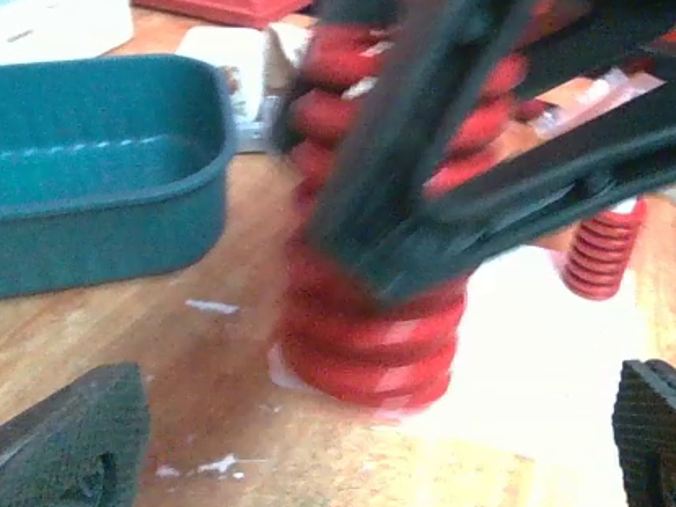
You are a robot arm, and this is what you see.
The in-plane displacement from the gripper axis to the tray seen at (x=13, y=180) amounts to 24 centimeters left and 11 centimeters down.
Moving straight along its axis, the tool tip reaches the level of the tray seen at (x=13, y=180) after 29 centimeters.
